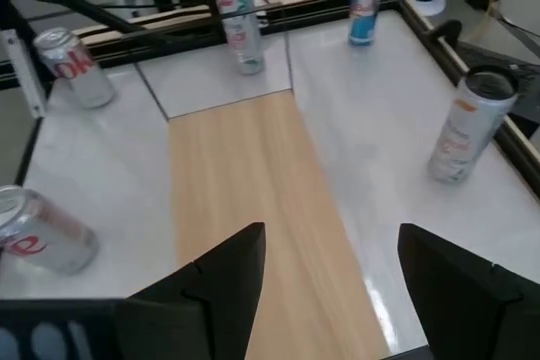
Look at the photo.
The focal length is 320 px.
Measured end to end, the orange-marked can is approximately 0.17 meters.
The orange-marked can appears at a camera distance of 0.37 meters.
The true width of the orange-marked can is 0.06 meters.
